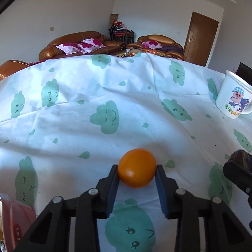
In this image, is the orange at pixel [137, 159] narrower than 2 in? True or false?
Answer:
true
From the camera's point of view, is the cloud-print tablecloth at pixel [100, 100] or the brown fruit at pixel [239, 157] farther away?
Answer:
the cloud-print tablecloth
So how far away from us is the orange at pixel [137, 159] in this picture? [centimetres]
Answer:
~10.6 cm
